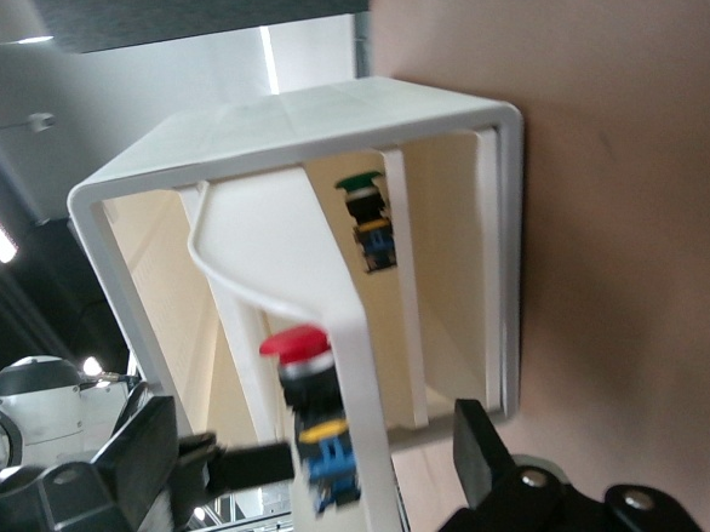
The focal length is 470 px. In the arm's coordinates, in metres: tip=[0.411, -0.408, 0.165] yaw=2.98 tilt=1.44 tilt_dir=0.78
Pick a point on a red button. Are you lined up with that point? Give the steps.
Red button: pixel (297, 345)
Where the gripper would land if lowered vertically: (357, 413)
Gap right in the picture ≈ -0.038 m
Gap up in the picture ≈ -0.026 m (as if seen from straight overhead; perspective puts the point's pixel above the landing spot)
Picture right, in the arm's axes = (cos(yaw), sin(yaw)) = (cos(2.98), sin(2.98)) = (-0.987, 0.161)
Picture up, in the arm's axes = (-sin(yaw), cos(yaw)) = (-0.161, -0.987)
Move = gap right × picture right + gap up × picture up = -0.038 × (-0.987, 0.161) + (-0.026) × (-0.161, -0.987) = (0.042, 0.020) m
Goal = tip + move = (0.411, -0.408) + (0.042, 0.020) = (0.453, -0.388) m
Distance to move = √(0.042² + 0.020²) = 0.047 m
Lined up (within 0.02 m)? 0.047 ≥ 0.02, so no
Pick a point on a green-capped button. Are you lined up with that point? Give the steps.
Green-capped button: pixel (359, 183)
Where the gripper would land if lowered vertically: (357, 413)
Gap right in the picture ≈ -0.188 m
Gap up in the picture ≈ -0.112 m (as if seen from straight overhead; perspective puts the point's pixel above the landing spot)
Picture right, in the arm's axes = (cos(yaw), sin(yaw)) = (cos(2.98), sin(2.98)) = (-0.987, 0.161)
Picture up, in the arm's axes = (-sin(yaw), cos(yaw)) = (-0.161, -0.987)
Move = gap right × picture right + gap up × picture up = -0.188 × (-0.987, 0.161) + (-0.112) × (-0.161, -0.987) = (0.204, 0.080) m
Goal = tip + move = (0.411, -0.408) + (0.204, 0.080) = (0.615, -0.328) m
Distance to move = √(0.204² + 0.080²) = 0.219 m
Lined up (within 0.02 m)? 0.219 ≥ 0.02, so no
